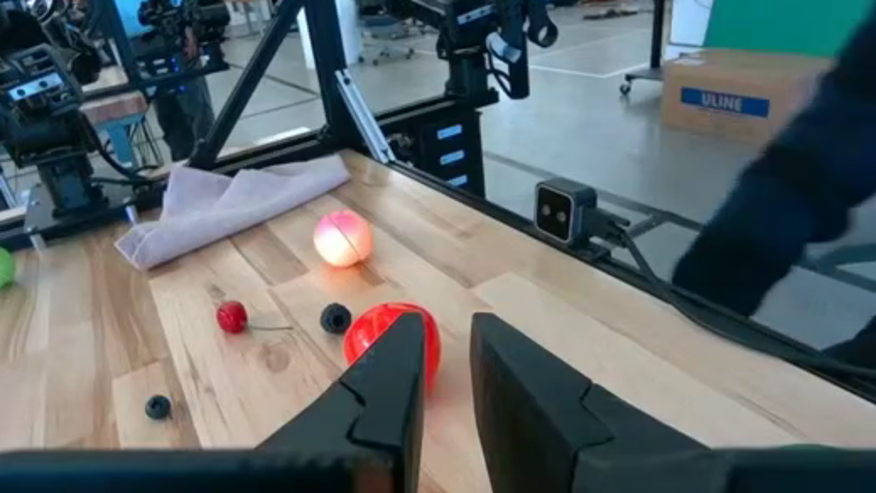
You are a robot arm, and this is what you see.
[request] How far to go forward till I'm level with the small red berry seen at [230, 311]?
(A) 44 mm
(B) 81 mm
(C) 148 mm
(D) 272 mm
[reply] (D)
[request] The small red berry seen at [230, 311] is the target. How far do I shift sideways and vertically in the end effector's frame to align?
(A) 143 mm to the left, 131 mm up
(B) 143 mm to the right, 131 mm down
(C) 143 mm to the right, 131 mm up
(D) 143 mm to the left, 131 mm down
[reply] (D)
